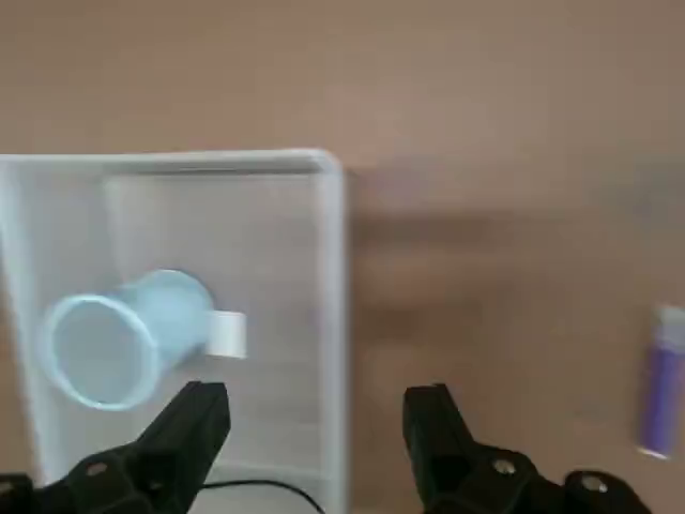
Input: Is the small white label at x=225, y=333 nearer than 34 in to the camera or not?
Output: yes
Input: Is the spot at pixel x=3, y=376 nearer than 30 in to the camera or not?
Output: yes
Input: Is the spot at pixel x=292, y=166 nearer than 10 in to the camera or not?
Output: no
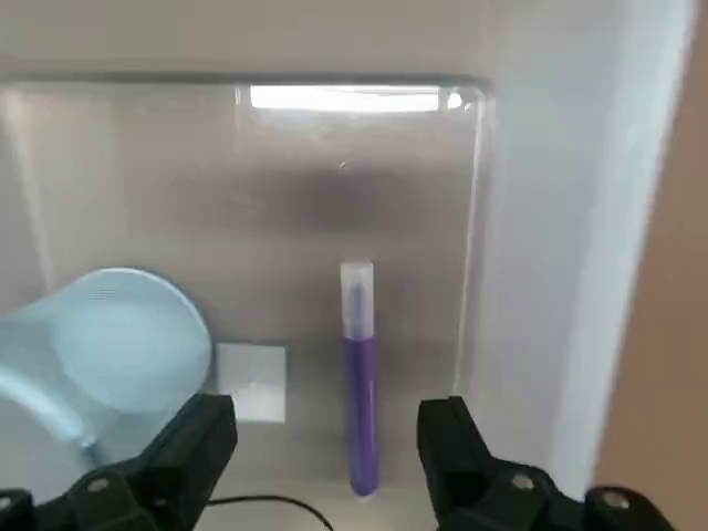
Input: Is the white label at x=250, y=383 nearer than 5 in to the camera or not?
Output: no
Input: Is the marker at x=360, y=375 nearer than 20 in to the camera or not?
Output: yes
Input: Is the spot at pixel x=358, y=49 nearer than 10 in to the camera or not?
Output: yes
